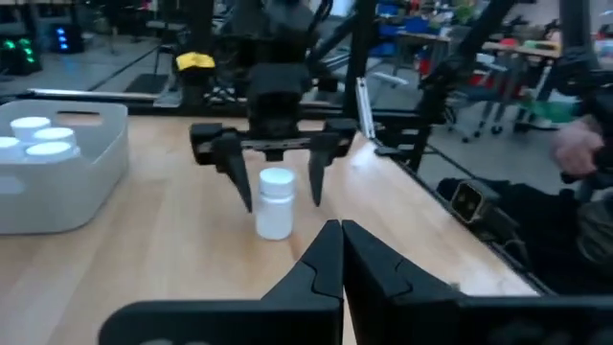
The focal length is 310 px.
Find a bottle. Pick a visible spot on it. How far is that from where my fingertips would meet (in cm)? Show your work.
Where the fingertips would meet: at (337, 231), depth ~ 11.0 cm
Bottle: at (278, 178), depth ~ 32.4 cm
Forward = object depth - fingertip depth = 32.4 - 11.0 = 21.4 cm
Right of the fingertips ~ -4.2 cm
Down from the fingertips ~ -1.7 cm
Straight-line distance = sqrt(forward**2 + right**2 + down**2) = sqrt(21.4**2 + (-4.2)**2 + (-1.7)**2) = 21.9 cm
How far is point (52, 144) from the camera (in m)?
0.327
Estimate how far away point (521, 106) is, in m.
3.431
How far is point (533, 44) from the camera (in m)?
3.319
